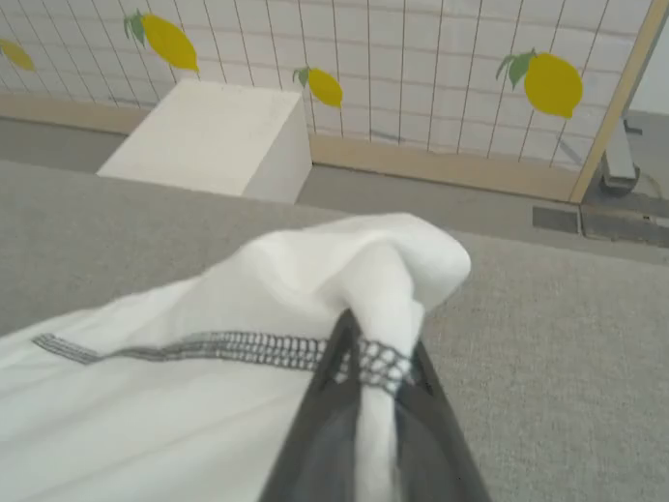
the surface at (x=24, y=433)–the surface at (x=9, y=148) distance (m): 1.011
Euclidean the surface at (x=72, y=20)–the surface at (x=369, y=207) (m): 0.579
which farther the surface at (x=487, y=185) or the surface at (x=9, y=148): surface at (x=9, y=148)
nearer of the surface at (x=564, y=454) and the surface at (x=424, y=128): surface at (x=564, y=454)
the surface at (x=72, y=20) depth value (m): 0.810
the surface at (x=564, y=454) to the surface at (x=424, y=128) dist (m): 0.645
